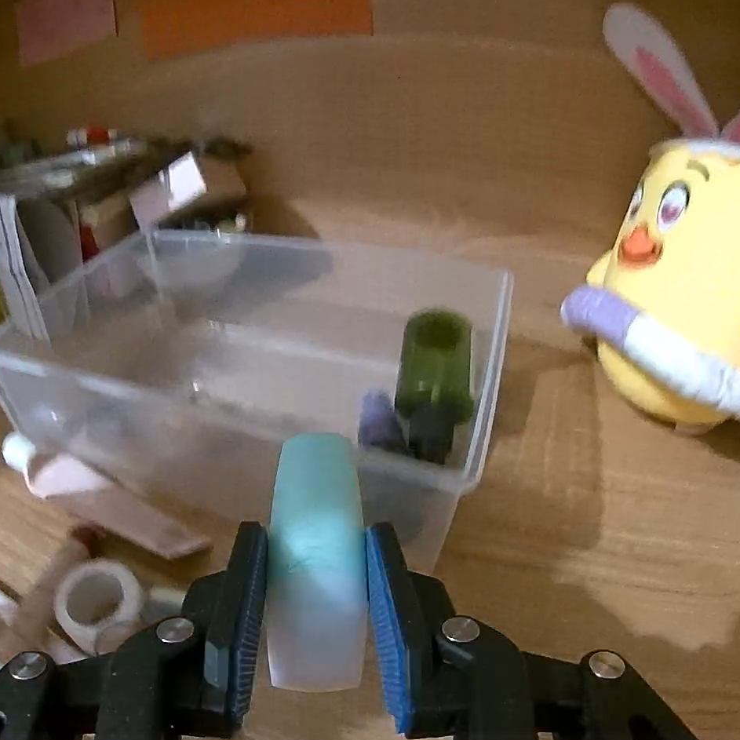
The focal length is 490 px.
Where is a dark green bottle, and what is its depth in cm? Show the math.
Position in the image: (435, 362)
Edges: (396, 386), (471, 386)
Size in the image = 471 − 396 = 75 px
Actual size ≈ 3.9 cm
Distance = focal length × actual size / size in the image = 490 × 3.9 / 75 = 25.5 cm
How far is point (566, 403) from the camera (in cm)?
27.5
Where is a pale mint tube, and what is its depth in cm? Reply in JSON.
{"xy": [316, 550], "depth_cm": 10.8}
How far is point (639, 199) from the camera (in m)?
0.223
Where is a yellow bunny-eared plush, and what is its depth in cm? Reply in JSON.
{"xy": [705, 299], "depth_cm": 17.8}
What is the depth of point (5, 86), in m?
0.380
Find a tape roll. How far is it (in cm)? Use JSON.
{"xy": [100, 597], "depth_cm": 17.9}
